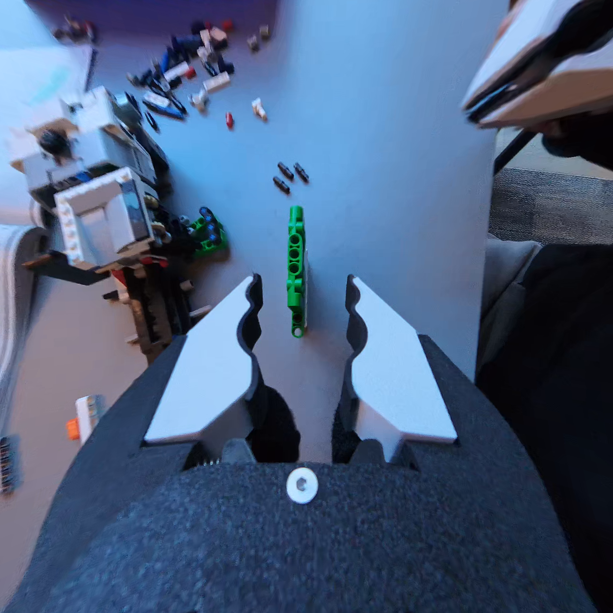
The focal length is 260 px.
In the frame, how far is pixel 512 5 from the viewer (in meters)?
0.482

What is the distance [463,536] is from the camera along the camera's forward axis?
0.142 ft

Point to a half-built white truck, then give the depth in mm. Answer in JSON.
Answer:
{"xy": [99, 215], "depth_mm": 157}

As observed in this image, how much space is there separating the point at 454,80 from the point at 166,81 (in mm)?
258

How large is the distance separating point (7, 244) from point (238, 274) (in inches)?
7.08

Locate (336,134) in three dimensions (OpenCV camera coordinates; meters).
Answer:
(0.026, -0.148, 0.220)

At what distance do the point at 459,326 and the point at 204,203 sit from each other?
0.224 metres

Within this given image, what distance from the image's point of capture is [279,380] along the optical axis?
0.622 feet

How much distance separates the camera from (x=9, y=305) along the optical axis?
0.661 feet

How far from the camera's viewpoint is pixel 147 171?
0.183 m

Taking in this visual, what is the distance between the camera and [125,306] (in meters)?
0.207

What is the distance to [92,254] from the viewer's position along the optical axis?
6.17 inches

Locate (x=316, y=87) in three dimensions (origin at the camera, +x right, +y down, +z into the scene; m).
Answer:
(0.009, -0.195, 0.229)

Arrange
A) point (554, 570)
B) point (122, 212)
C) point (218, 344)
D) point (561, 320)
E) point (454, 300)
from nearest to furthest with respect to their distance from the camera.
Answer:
point (554, 570) < point (218, 344) < point (122, 212) < point (454, 300) < point (561, 320)

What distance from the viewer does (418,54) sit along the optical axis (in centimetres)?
22.7

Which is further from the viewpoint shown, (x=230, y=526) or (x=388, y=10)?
(x=388, y=10)

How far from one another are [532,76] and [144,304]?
238mm

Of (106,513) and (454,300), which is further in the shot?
(454,300)

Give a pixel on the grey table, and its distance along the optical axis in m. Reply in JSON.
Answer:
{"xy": [398, 199], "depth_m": 0.207}
